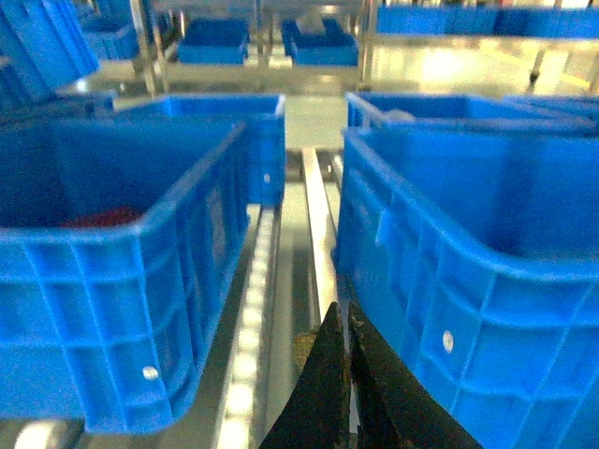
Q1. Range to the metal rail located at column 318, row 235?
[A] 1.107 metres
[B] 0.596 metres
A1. B

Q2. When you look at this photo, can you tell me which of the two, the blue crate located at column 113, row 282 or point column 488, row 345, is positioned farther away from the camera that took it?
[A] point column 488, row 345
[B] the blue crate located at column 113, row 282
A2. B

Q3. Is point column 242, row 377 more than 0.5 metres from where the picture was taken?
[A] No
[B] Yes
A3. A

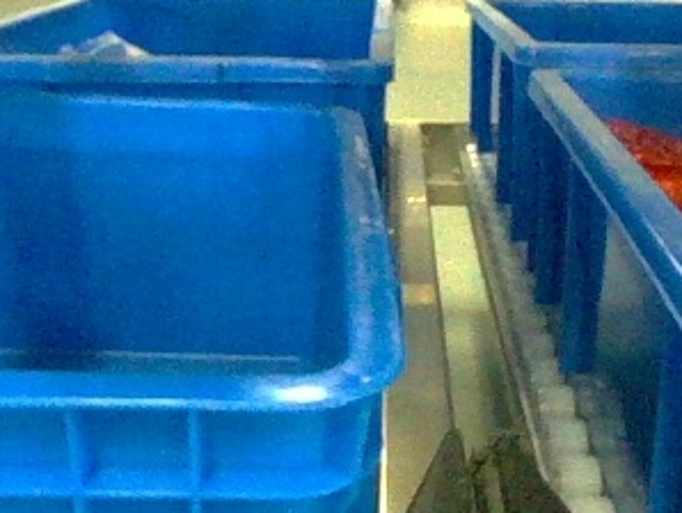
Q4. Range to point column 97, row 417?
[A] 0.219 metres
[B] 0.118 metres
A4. A

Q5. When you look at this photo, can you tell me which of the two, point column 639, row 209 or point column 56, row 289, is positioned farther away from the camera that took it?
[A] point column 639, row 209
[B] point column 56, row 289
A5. B

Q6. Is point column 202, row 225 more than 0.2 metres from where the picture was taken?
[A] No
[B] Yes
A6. B

